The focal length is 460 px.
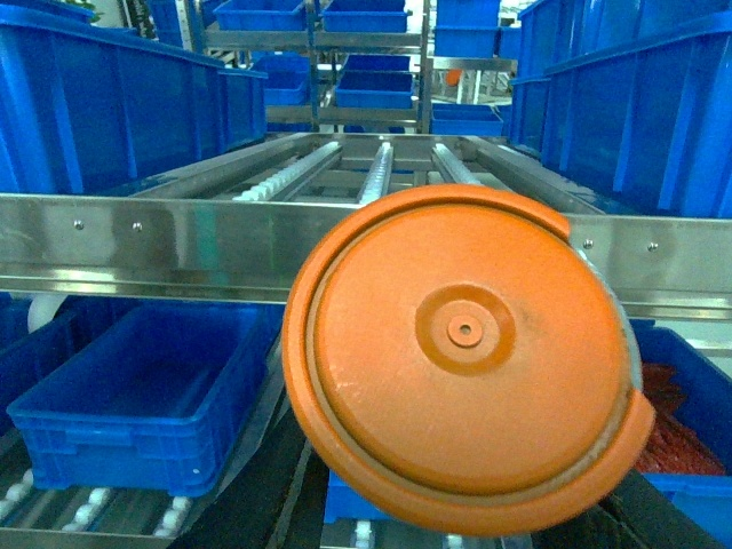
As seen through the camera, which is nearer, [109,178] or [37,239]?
[37,239]

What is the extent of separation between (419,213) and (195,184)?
572mm

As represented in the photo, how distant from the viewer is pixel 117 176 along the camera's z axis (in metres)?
0.523

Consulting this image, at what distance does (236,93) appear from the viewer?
996 millimetres

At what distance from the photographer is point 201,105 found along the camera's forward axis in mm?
759

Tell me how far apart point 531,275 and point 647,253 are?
0.411 meters

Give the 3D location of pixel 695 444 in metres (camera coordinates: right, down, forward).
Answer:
(0.609, 0.302, 0.869)

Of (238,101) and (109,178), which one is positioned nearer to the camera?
(109,178)

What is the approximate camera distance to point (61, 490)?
0.786 metres

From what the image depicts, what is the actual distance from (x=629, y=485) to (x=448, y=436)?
0.027 meters

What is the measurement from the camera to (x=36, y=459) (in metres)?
0.766

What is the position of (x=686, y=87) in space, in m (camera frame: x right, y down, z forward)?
(0.267, -0.170, 0.392)

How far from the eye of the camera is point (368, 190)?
630 mm

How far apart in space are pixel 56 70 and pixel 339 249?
0.487m

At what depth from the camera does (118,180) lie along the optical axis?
523 millimetres

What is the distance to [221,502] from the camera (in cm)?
6.3

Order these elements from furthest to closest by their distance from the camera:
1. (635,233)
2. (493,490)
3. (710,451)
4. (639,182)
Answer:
1. (710,451)
2. (639,182)
3. (635,233)
4. (493,490)

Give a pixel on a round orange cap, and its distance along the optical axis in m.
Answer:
(463, 353), 0.065 m
